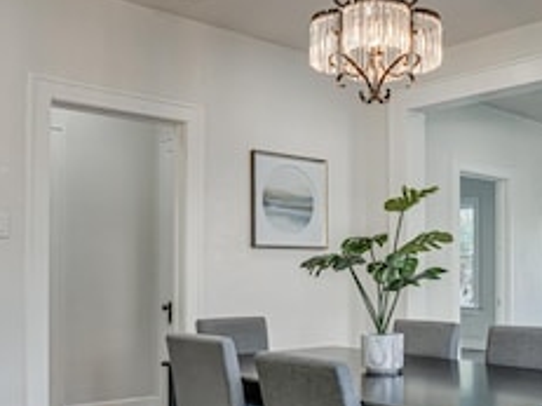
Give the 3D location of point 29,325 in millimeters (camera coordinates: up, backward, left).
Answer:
(-660, -3900, 1250)

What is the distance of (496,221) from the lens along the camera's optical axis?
22.1ft

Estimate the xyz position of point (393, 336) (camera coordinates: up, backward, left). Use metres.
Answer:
(-0.50, -2.58, -0.46)

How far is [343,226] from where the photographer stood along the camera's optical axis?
5224mm

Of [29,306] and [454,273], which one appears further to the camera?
[454,273]

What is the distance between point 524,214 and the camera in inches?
269

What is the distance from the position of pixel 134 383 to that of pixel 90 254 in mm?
1035

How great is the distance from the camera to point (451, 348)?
304 centimetres

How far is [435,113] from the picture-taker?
5707 millimetres

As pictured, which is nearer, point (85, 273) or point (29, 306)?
point (29, 306)

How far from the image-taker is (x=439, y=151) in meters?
5.97

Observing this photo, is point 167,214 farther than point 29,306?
Yes

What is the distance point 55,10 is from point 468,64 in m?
2.59

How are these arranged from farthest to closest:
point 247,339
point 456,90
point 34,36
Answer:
point 456,90 → point 34,36 → point 247,339

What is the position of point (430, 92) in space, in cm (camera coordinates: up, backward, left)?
(77, -498, -115)

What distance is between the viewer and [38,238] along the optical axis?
396 cm

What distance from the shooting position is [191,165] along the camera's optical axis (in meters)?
4.52

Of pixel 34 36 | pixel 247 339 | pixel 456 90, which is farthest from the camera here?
pixel 456 90

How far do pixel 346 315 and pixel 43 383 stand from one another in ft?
7.16

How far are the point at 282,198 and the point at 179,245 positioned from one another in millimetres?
808

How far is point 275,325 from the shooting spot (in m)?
4.82

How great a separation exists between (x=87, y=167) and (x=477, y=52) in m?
2.94

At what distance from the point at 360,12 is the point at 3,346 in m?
2.51
